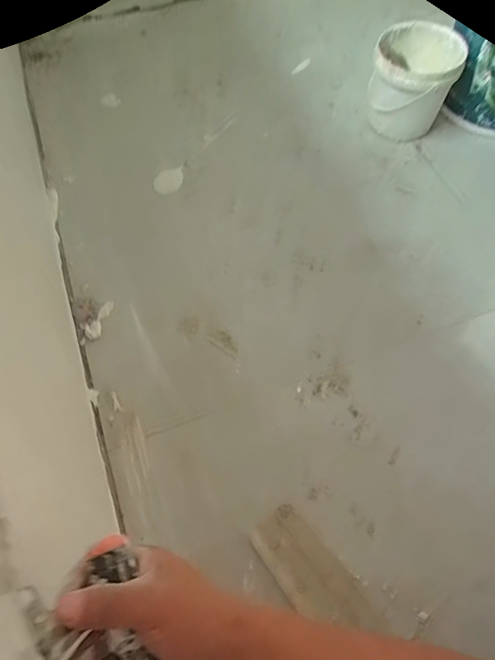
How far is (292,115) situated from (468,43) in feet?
1.20

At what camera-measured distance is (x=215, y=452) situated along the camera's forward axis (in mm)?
605

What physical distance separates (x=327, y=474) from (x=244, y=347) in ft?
0.73

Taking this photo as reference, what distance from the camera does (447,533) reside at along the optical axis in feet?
1.83

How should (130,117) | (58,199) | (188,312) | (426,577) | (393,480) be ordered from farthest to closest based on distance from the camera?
(130,117) > (58,199) > (188,312) > (393,480) > (426,577)

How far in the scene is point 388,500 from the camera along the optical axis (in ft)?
1.89

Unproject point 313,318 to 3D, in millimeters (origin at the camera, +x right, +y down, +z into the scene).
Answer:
(108, -18, 709)

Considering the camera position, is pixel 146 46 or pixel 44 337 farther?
pixel 146 46

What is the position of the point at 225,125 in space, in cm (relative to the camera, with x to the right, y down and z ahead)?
(-4.8, -43.4, 91.9)

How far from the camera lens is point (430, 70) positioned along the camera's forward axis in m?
0.80

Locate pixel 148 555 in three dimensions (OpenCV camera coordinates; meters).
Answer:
(-0.070, 0.159, 0.306)

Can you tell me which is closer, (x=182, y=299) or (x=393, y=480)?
(x=393, y=480)

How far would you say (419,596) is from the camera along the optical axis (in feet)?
1.73

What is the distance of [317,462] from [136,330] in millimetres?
348

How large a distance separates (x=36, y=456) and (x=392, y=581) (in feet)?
1.57

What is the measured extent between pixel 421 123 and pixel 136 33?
0.73 m

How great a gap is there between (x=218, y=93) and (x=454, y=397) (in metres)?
0.81

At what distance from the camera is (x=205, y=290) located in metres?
0.72

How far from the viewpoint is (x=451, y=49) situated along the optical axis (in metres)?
0.79

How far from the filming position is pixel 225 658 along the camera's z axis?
26.7 centimetres

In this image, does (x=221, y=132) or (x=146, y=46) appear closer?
(x=221, y=132)

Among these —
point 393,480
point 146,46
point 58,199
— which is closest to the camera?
point 393,480

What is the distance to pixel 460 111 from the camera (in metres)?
0.91
